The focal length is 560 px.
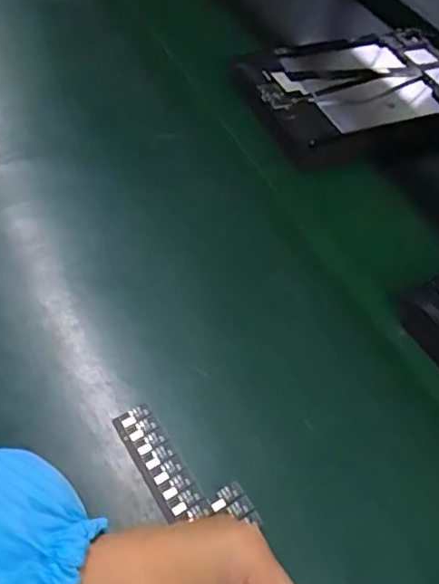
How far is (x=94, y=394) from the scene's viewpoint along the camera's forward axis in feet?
1.159

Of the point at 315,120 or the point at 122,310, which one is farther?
the point at 315,120

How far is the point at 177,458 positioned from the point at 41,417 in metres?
0.088

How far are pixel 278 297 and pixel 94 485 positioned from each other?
0.558ft

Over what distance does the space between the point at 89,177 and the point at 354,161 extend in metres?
0.230

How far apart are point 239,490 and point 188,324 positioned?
112 mm

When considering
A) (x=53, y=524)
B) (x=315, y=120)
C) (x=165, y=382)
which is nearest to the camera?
(x=53, y=524)

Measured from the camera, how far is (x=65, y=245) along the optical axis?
1.400ft

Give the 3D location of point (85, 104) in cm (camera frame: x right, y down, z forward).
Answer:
(-12.5, -17.5, 52.4)

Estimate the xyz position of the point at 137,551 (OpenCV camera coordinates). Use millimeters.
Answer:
(-36, 113, 245)

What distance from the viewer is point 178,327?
37.7cm

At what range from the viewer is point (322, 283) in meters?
0.407

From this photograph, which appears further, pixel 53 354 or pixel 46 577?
pixel 53 354

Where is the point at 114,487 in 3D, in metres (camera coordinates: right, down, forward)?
(-0.060, 0.113, 0.324)

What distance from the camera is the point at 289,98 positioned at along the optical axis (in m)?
0.511

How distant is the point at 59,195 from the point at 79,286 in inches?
4.42

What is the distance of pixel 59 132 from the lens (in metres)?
0.507

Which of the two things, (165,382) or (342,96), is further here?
(342,96)

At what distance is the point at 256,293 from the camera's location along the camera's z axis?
391 mm

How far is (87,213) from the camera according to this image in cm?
45.0

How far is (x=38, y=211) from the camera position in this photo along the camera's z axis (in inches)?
17.99

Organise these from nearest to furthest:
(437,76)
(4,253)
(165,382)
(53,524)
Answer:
(53,524) < (165,382) < (4,253) < (437,76)

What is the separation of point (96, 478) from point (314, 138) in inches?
12.93
